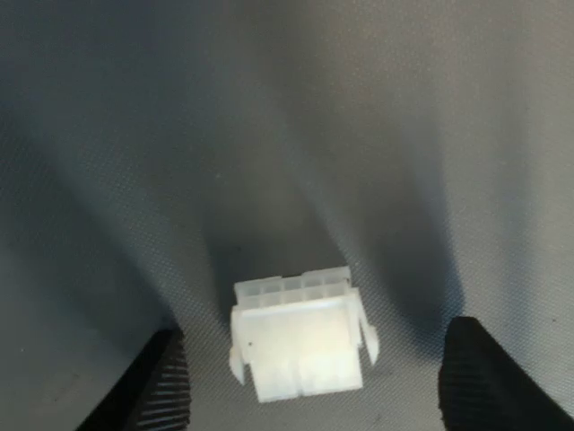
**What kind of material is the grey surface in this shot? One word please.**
Fabric

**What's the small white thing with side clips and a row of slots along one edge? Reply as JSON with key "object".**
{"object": "plastic connector housing"}

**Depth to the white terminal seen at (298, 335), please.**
0.112 meters

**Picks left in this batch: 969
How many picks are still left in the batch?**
969 picks left

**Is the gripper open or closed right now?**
It's open

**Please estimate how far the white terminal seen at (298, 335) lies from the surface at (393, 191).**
0.035 meters

